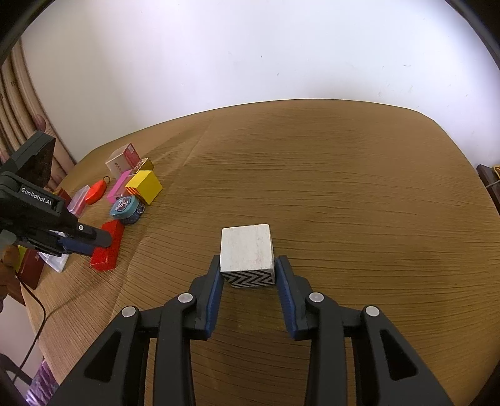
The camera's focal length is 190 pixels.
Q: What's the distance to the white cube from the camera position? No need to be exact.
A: The white cube sits about 97 millimeters away.
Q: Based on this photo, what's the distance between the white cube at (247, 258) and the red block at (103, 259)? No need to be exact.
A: Looks like 141 millimeters.
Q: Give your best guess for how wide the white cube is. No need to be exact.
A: Somewhere near 28 millimeters.
